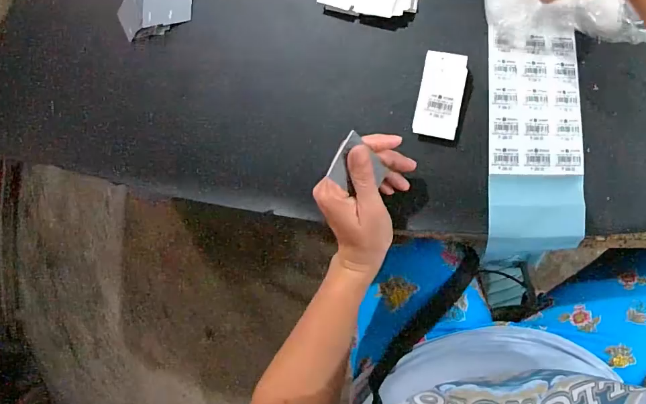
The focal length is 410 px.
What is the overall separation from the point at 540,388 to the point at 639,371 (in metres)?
0.221

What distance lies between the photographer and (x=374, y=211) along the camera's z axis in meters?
0.332

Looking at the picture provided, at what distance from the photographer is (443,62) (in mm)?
368

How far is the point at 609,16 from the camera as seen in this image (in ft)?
1.012

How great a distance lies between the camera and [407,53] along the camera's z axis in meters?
0.398

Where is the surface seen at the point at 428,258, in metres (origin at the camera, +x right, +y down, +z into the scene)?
(0.121, 0.068, 0.470)

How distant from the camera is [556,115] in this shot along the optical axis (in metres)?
0.350

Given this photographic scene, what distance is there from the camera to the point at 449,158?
379 mm

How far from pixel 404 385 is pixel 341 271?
133mm

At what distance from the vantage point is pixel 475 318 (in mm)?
447

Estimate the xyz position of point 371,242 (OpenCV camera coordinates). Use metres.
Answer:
(0.040, 0.034, 0.345)

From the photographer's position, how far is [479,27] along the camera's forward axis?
37.5cm

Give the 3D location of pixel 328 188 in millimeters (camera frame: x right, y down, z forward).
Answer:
(4, -11, 332)

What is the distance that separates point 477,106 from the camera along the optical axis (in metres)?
0.376
